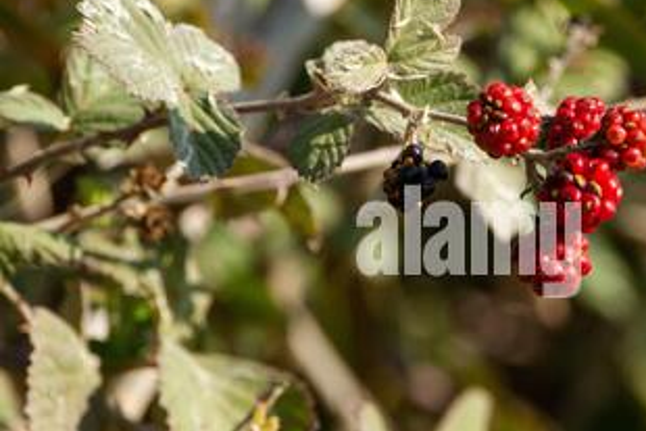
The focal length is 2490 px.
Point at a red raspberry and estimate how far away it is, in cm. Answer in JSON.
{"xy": [584, 188], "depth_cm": 40.6}
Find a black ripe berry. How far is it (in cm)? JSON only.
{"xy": [411, 175], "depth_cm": 40.7}
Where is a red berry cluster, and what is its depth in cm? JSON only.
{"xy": [574, 169], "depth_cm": 40.7}
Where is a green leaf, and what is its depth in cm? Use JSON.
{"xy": [219, 415], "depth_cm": 49.4}
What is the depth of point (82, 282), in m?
0.506
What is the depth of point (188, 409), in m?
0.486
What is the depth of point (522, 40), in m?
0.593
